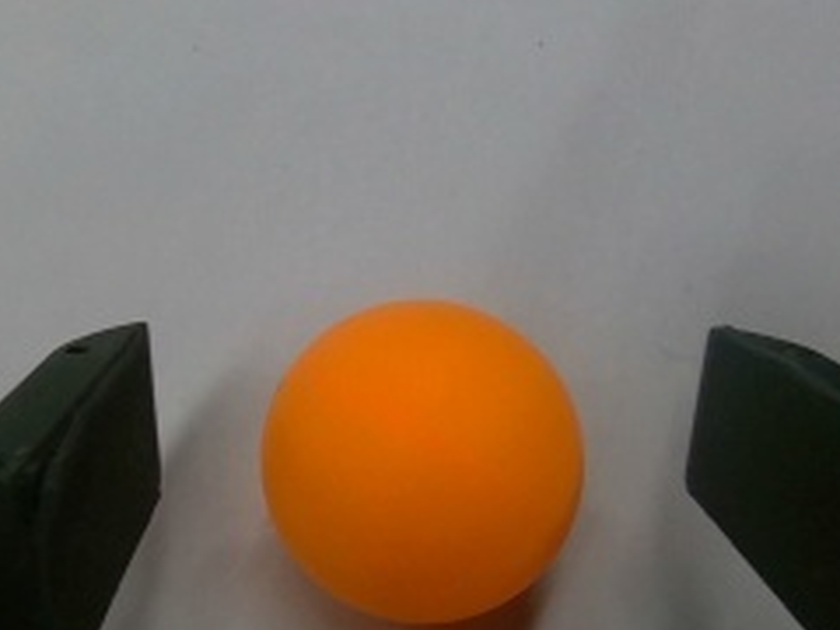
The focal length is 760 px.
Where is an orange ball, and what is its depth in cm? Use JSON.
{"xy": [421, 425], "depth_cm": 8.1}
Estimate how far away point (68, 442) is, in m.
0.07
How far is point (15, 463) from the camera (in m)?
0.07
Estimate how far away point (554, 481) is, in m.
0.09
